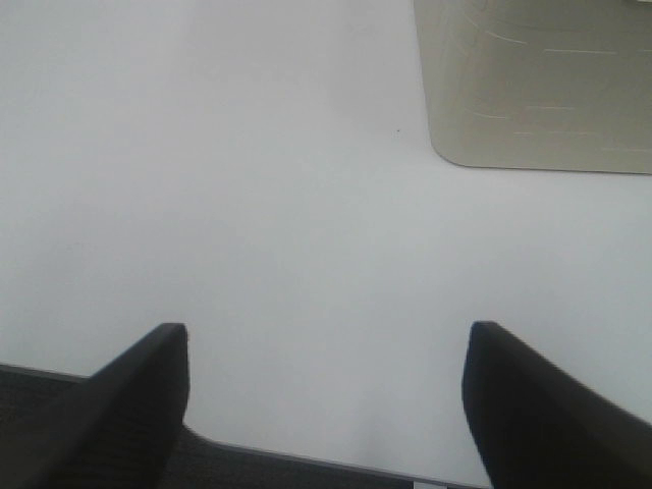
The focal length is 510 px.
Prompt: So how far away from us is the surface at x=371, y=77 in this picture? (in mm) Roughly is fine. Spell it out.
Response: four hundred seventy-six millimetres

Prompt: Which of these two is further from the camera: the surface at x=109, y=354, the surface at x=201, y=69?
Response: the surface at x=201, y=69

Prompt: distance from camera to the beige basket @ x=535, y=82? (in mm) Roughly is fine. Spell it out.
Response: three hundred forty-seven millimetres

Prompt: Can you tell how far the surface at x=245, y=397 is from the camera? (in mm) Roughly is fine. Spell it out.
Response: three hundred sixteen millimetres

